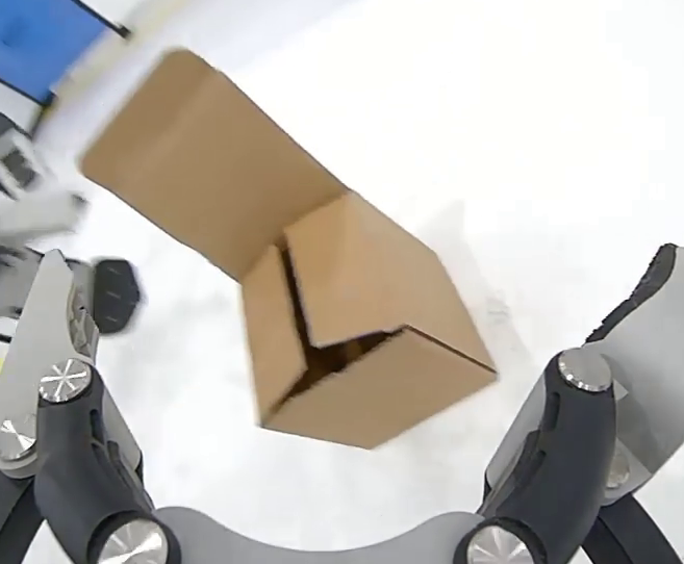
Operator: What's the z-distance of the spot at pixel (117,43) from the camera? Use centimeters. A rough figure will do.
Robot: 336 cm
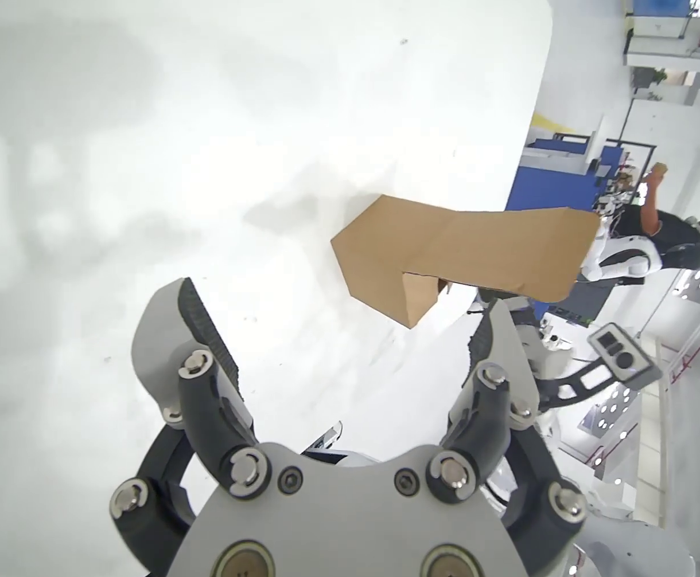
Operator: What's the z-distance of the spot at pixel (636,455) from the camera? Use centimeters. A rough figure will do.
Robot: 533 cm
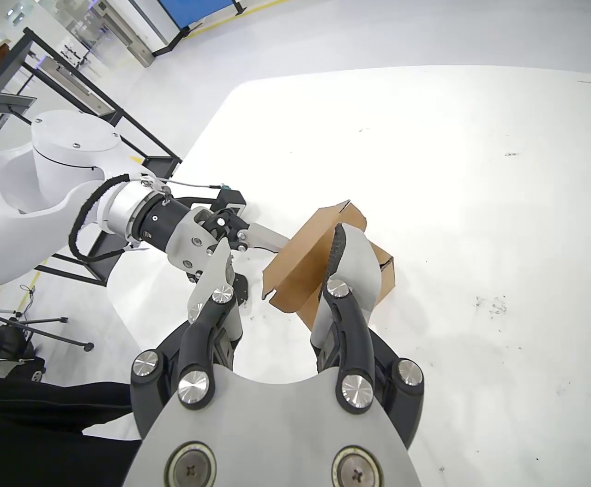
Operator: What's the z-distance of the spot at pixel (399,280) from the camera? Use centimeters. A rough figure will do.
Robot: 23 cm
